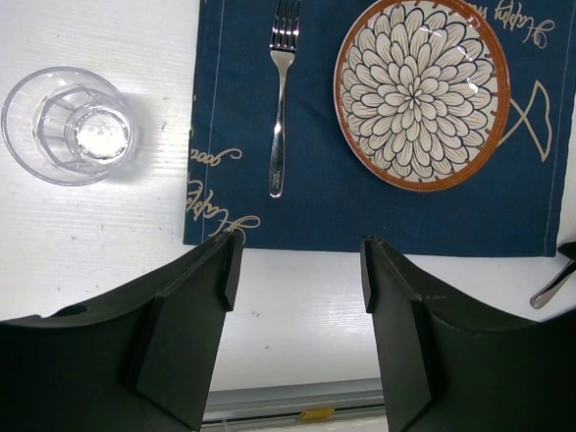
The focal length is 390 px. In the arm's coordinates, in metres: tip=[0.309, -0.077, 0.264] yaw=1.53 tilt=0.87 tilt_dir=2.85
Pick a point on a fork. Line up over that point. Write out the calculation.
Fork: pixel (281, 109)
Where the gripper would land: (238, 203)
Gap right in the image: about 0.042 m
Gap up in the image: about 0.096 m
Image right, in the arm's axes = (cos(yaw), sin(yaw)) = (cos(1.53), sin(1.53)) = (0.041, 0.999)
Image up, in the arm's axes = (-sin(yaw), cos(yaw)) = (-0.999, 0.041)
Move = gap right * image right + gap up * image up = 0.042 * (0.041, 0.999) + 0.096 * (-0.999, 0.041) = (-0.094, 0.046) m
Target = tip + move = (0.309, -0.077) + (-0.094, 0.046) = (0.215, -0.031) m
Length of the move = sqrt((-0.094)^2 + 0.046^2) = 0.105 m
Lined up already (within 0.02 m)? 0.105 >= 0.02, so no
